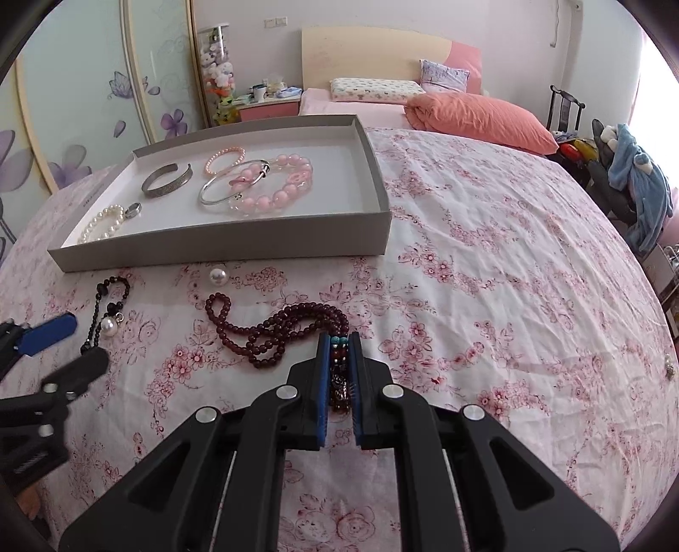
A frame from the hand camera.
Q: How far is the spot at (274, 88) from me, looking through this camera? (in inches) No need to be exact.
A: Depth: 62 in.
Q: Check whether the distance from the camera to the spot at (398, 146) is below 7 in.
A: No.
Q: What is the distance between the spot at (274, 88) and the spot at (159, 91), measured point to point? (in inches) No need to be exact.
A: I get 34 in.
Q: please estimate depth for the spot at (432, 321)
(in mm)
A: It's roughly 136 mm from the lens.
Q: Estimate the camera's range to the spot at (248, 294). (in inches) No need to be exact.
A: It's roughly 6 in from the lens.
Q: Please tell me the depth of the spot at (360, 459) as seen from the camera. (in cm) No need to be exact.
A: Depth: 9 cm.
